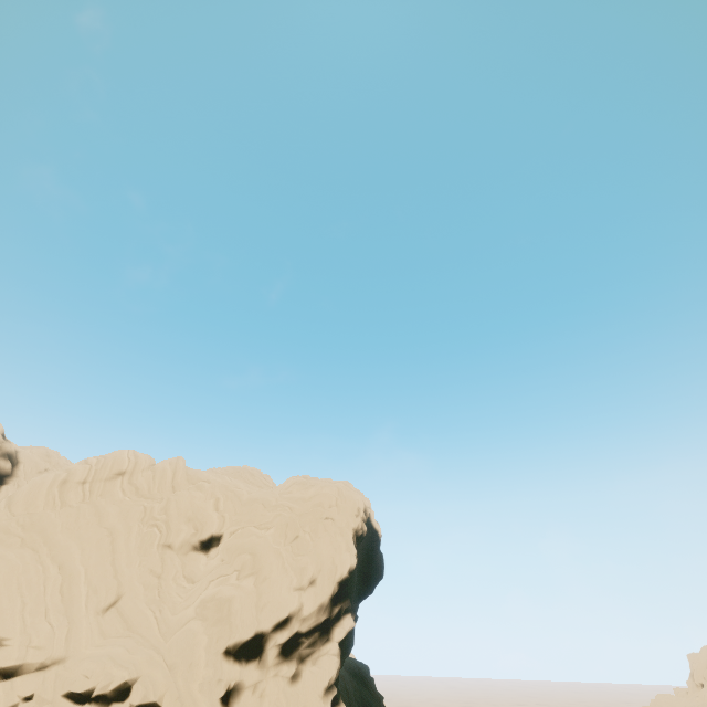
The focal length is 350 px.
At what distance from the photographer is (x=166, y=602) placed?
2708 centimetres

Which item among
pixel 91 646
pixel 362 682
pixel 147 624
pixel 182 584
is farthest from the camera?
pixel 362 682

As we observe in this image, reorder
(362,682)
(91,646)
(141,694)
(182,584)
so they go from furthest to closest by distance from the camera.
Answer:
(362,682) → (182,584) → (91,646) → (141,694)

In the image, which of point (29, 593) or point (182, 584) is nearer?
point (29, 593)

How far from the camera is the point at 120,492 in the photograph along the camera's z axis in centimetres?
3584

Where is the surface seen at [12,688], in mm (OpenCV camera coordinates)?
(-19206, 18895, 19922)

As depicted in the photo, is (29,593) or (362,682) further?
(362,682)

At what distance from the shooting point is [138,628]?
24875mm

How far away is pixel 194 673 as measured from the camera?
882 inches

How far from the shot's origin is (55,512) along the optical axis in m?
30.7

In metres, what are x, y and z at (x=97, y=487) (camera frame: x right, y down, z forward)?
(-25.46, 13.36, 35.19)

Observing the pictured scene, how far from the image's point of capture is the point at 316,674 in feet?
82.7

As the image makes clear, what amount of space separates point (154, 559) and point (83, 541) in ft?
18.7

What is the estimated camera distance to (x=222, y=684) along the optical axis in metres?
22.4

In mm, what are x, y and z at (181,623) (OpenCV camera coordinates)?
(-12323, 19376, 25359)

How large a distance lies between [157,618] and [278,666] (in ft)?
31.2

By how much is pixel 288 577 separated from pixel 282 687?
637cm

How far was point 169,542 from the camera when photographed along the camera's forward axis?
3092cm

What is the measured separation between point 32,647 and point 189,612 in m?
8.72

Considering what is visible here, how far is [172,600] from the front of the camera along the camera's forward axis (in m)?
27.3

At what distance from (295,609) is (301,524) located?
6892 mm

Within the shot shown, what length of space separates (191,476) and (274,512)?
12.0m

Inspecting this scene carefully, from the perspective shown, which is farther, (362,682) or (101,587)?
(362,682)
